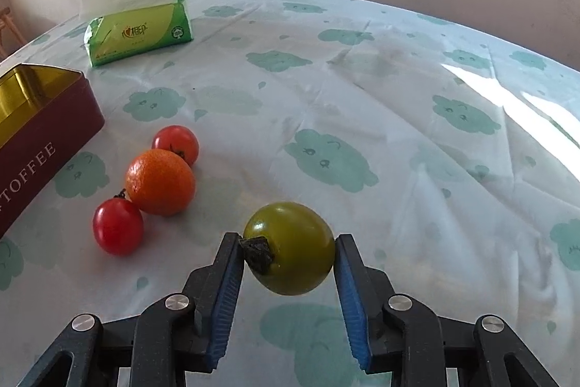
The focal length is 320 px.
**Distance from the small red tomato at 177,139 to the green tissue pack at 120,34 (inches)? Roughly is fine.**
Roughly 9 inches in a straight line.

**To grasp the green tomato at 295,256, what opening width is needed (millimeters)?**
Looks like 36 millimeters.

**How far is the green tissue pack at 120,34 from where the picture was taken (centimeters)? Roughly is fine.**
Roughly 32 centimeters.

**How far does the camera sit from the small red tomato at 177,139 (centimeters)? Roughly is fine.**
It's about 19 centimeters away.

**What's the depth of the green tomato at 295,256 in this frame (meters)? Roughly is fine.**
Around 0.11 meters.

